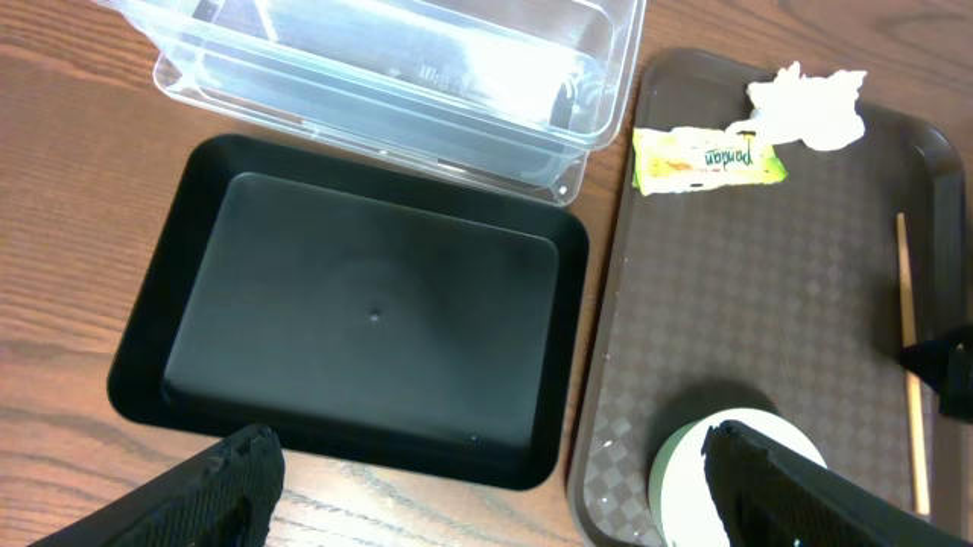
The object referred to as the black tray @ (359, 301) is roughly 0.277 m long.
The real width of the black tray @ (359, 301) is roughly 0.195 m.
